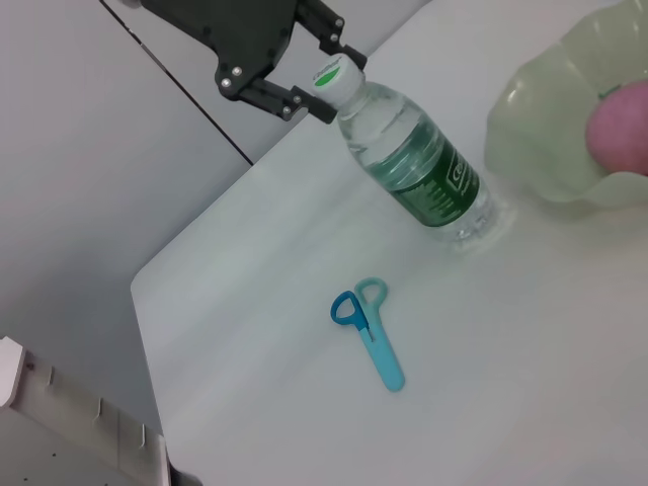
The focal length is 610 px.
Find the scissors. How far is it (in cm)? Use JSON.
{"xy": [366, 318], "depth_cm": 48.8}
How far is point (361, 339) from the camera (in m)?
0.484
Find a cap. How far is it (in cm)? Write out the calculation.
Position in the image: (338, 80)
Edge pixels: (322, 99), (353, 62)
Size in the image = √((353 - 322)² + (99 - 62)²) = 48 px
Actual size ≈ 3.0 cm
Distance = focal length × actual size / size in the image = 610 × 3.0 / 48 = 38.1 cm
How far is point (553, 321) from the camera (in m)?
0.389
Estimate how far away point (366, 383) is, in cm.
45.0
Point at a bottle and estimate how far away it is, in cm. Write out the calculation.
Position in the image: (392, 137)
Edge pixels: (373, 178), (430, 120)
Size in the image = √((430 - 373)² + (178 - 120)²) = 81 px
Actual size ≈ 5.4 cm
Distance = focal length × actual size / size in the image = 610 × 5.4 / 81 = 40.7 cm
